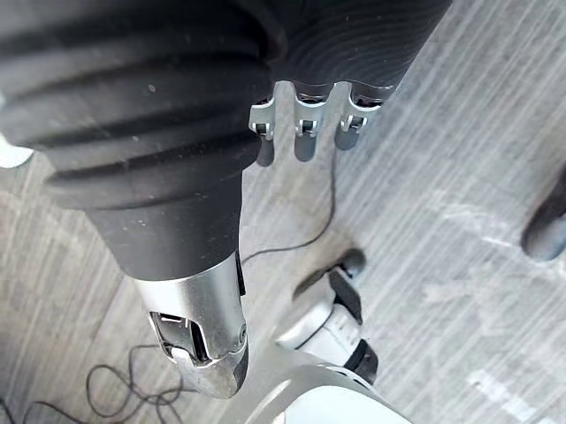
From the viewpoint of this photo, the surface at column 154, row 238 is 7 centimeters away.
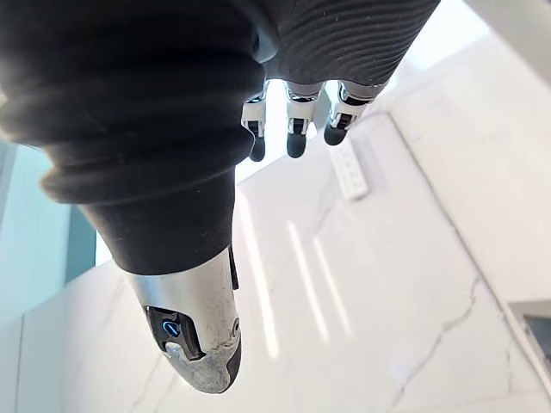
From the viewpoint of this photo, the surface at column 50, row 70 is 3 centimeters away.
